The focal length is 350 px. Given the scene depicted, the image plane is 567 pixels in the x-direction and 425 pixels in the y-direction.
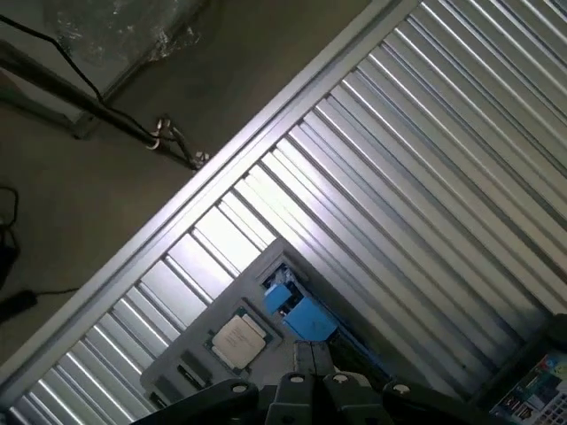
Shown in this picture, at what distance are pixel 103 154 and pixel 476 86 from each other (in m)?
1.207

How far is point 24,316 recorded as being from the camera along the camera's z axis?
1206mm

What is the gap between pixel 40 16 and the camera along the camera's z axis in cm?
105.8

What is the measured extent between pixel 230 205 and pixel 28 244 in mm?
1205

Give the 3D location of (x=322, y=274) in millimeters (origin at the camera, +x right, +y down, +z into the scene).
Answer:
(40, 59, 356)

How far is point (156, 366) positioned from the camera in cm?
35.0

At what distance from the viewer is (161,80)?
48.03 inches

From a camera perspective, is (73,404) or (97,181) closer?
(73,404)

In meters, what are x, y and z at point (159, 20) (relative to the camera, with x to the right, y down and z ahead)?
(-0.388, -0.614, 1.082)

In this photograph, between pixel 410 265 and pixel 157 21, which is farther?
pixel 157 21

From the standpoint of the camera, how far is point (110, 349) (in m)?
0.357

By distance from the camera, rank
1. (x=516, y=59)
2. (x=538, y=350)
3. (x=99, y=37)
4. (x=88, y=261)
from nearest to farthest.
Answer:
(x=538, y=350)
(x=516, y=59)
(x=99, y=37)
(x=88, y=261)

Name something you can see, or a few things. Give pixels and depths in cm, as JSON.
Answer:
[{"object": "small square silver CPU chip", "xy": [239, 341], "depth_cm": 33.6}]

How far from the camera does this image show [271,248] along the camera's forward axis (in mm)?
354

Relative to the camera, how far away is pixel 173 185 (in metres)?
1.211

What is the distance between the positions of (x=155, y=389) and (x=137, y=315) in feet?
0.244

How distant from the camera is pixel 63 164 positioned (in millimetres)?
1232

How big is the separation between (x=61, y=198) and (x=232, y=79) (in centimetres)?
73.7
